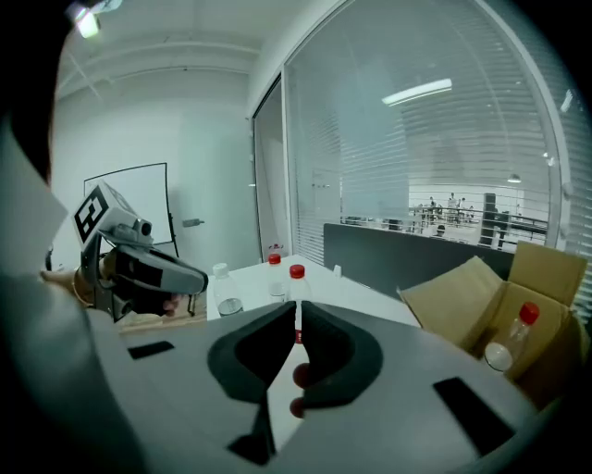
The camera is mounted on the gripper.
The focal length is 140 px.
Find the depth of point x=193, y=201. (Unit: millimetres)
1340 mm from the camera.

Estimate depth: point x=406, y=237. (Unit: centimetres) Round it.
The depth is 38 cm.

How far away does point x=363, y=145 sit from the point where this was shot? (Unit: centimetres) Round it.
Approximately 51 cm.

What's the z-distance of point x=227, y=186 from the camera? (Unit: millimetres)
I'd estimate 1538 mm.

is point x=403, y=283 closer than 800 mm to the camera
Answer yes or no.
Yes.

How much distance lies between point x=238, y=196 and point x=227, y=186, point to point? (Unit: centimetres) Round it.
Around 18 cm.

